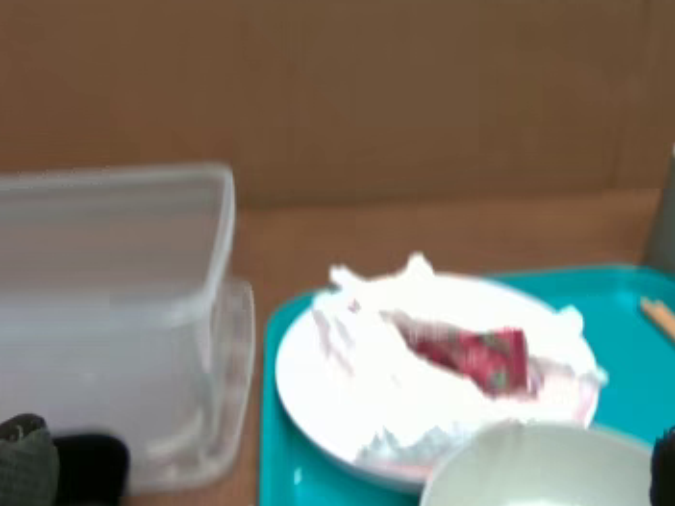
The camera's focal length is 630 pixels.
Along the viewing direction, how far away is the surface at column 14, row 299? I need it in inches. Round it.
About 19 inches
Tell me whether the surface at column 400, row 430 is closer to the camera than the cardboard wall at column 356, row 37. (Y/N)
Y
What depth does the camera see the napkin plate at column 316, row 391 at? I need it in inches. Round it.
About 14 inches
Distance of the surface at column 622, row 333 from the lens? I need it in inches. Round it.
About 16 inches
